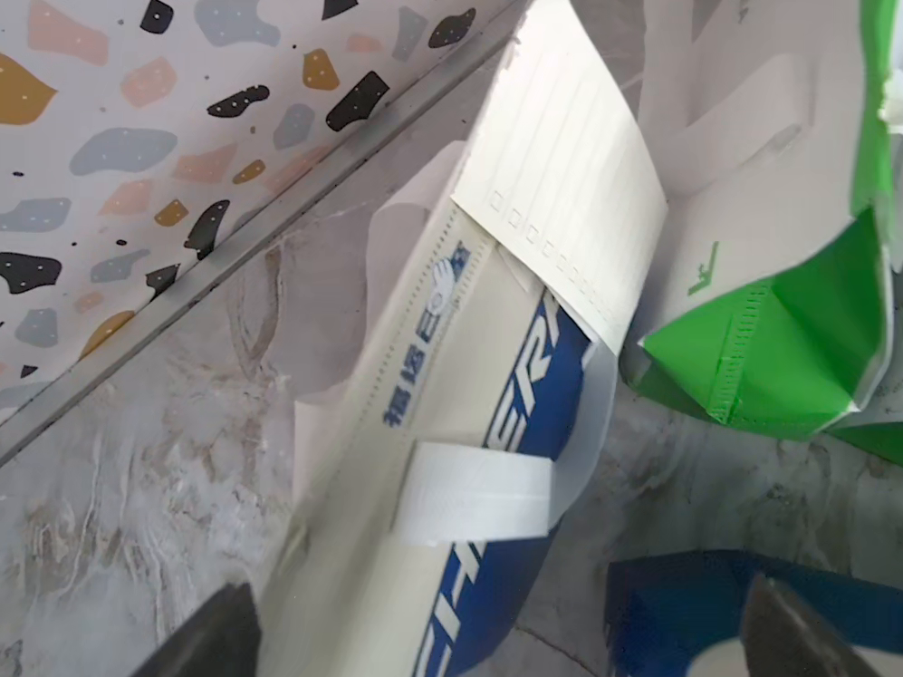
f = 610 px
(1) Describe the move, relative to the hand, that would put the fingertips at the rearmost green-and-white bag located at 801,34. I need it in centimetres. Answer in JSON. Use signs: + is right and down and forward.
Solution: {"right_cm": 10.3, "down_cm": -6.1, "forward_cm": 16.1}
